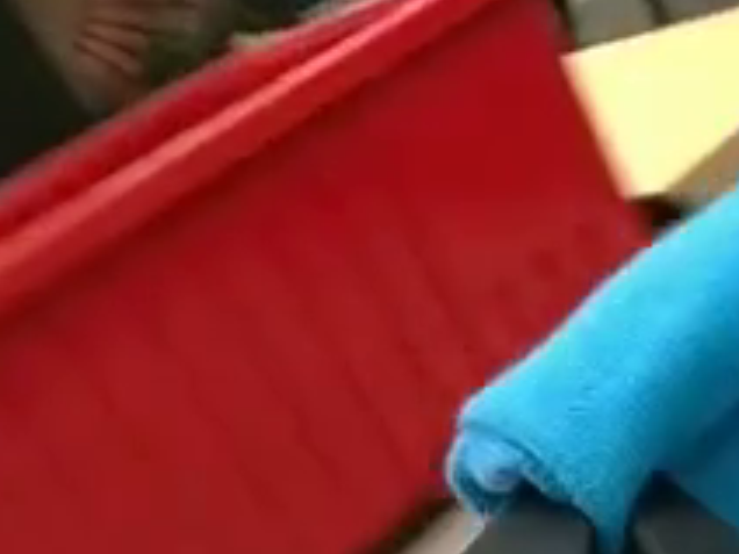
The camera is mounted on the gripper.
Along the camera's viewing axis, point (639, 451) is 95 mm out.
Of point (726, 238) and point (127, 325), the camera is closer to point (726, 238).
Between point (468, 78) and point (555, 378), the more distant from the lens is point (468, 78).
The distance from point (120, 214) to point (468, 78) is 158 mm.
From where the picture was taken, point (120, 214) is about 407 mm away.
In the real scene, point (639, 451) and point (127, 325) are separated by 345 mm, point to point.
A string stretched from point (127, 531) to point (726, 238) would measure 354 mm.
